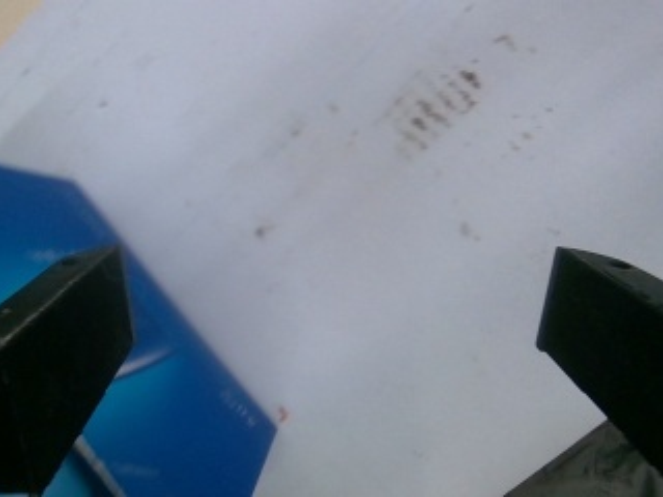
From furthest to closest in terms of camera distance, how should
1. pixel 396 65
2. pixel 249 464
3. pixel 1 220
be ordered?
pixel 396 65
pixel 249 464
pixel 1 220

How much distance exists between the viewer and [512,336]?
1.059ft

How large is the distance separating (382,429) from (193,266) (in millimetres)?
182

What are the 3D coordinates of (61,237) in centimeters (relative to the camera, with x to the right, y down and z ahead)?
(-16.0, -0.7, 25.2)

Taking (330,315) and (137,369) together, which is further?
(330,315)

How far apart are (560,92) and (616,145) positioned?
5.1 cm

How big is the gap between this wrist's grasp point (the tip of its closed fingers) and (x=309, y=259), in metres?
0.211

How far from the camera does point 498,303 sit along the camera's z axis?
322 millimetres

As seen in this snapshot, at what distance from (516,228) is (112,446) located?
0.276 meters

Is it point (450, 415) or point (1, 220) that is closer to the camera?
point (1, 220)

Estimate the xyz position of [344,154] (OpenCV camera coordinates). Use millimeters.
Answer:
(9, -67, 320)

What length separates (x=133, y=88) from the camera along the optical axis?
323 millimetres

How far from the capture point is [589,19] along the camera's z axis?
0.312 m

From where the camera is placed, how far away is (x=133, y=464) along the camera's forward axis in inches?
7.41

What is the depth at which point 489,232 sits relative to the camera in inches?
12.60

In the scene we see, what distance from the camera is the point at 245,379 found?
0.329 m

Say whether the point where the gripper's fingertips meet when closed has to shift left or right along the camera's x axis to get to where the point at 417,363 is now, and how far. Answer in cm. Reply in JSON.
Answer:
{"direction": "right", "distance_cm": 6.1}

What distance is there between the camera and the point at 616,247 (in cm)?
31.8

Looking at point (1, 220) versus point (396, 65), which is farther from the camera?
point (396, 65)

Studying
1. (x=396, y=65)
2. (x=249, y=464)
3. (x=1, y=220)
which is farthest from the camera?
(x=396, y=65)

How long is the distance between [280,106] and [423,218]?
0.422 feet

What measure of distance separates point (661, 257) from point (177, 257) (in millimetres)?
333

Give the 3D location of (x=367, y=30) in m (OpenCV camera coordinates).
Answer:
(0.025, -0.153, 0.316)

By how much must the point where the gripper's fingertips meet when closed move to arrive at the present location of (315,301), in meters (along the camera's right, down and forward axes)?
(-0.011, 0.031, 0.211)

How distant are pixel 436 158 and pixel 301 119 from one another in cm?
9.8

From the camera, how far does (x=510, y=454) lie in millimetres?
327

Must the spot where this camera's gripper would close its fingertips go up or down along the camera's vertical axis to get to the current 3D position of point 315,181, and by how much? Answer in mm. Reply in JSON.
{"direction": "up", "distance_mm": 56}
